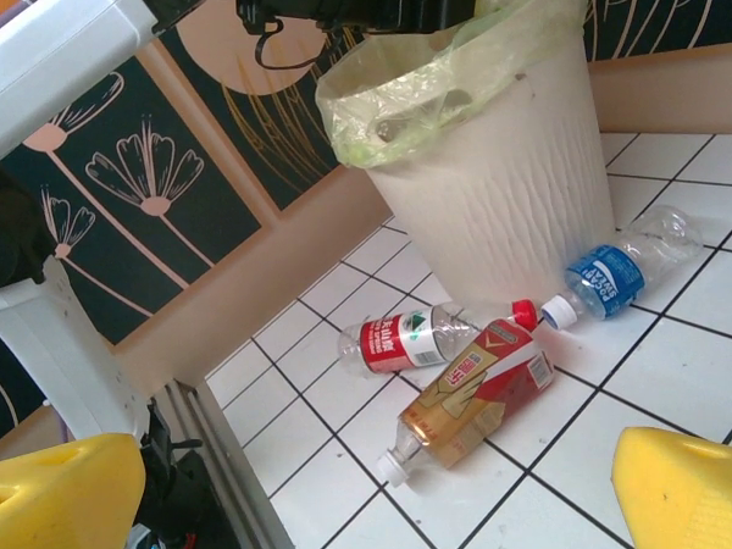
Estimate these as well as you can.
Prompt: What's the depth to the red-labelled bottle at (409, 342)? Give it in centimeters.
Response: 52.0

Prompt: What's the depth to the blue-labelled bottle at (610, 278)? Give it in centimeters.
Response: 44.7

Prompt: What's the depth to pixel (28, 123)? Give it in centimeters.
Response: 33.4

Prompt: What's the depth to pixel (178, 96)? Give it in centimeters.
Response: 72.6

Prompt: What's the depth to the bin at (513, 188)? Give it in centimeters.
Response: 43.8

